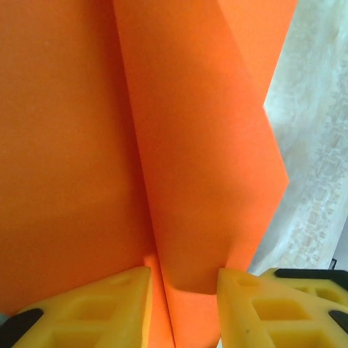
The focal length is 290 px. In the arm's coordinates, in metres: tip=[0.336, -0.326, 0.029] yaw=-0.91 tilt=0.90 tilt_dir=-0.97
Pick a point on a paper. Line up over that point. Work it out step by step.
Paper: at (193, 181)
Spot straight below the gripper: (184, 280)
Offset right in the image ≈ 0.004 m
Offset up in the image ≈ 0.036 m
Image right, in the arm's axes = (cos(yaw), sin(yaw)) = (cos(-0.91), sin(-0.91)) = (0.614, -0.790)
Image up, in the arm's axes = (-sin(yaw), cos(yaw)) = (0.790, 0.614)
Move = offset right × image right + offset up × image up = 0.004 × (0.614, -0.790) + 0.036 × (0.790, 0.614) = (0.031, 0.019) m
Goal = tip + move = (0.336, -0.326) + (0.031, 0.019) = (0.367, -0.307) m
Length of the move = √(0.031² + 0.019²) = 0.036 m
Already lined up (within 0.02 m)? 0.036 ≥ 0.02, so no
